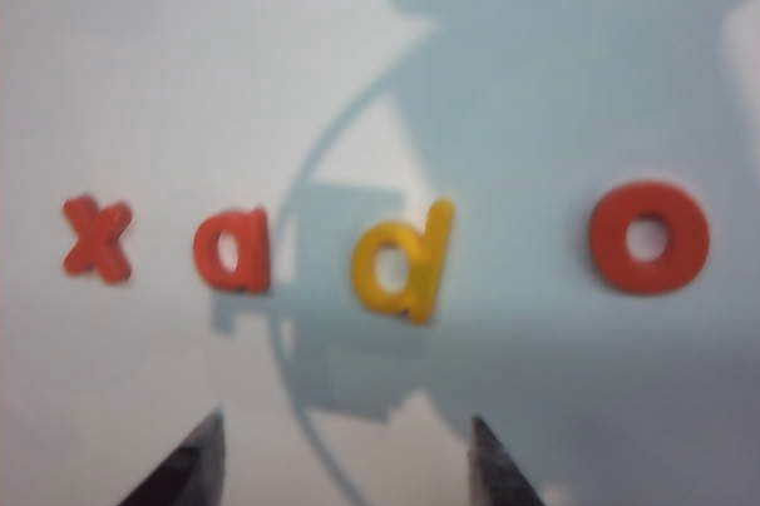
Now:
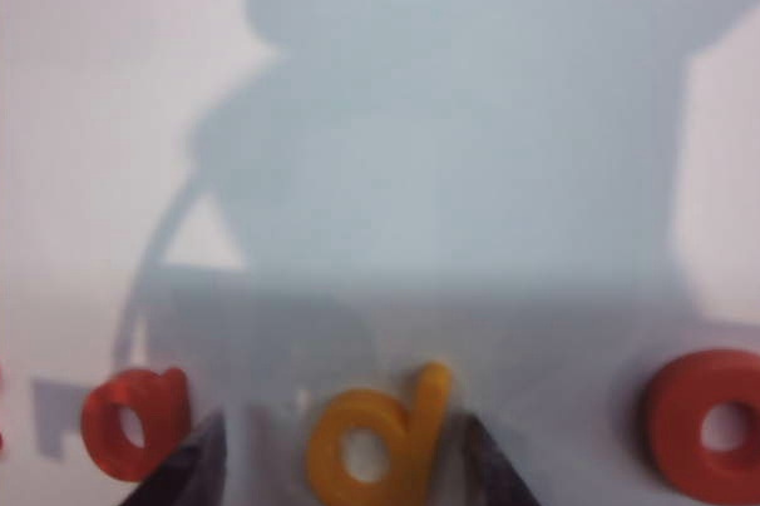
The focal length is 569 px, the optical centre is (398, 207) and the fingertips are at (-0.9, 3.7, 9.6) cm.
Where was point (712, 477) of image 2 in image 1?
[635, 269]
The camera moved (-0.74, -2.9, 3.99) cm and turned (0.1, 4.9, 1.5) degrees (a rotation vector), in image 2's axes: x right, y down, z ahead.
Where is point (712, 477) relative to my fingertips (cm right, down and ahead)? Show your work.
In image 1: (635, 269)
Lens distortion: small
Corrected for the turn = (635, 269) rotated by (-0.1, -4.9, -1.5) degrees = (581, 263)
Parallax in y = 263 - 477 = -214 px
Pixels from centre = 263 - 207 = 56 px
Depth = (focal length × move down - pixels from centre × move ahead) / parallax = (569 × (-2.9) - 56 × 3.99) / (-214) = (-1650.1 - 223.44) / (-214) = -1873.54 / (-214) = 8.8 cm
Right of the camera = (x - centre x) × depth / focal length = (712 - 398) × 8.8 / 569 = 4.9 cm
Down from the camera = (y - centre y) × depth / focal length = (477 - 207) × 8.8 / 569 = 4.2 cm
Offset = (right, down, depth) - fingertips = (4.9, 4.2, 8.8) - (-0.9, 3.7, 9.6) = (5.8, 0.5, -0.8) cm
Between the fingers? no
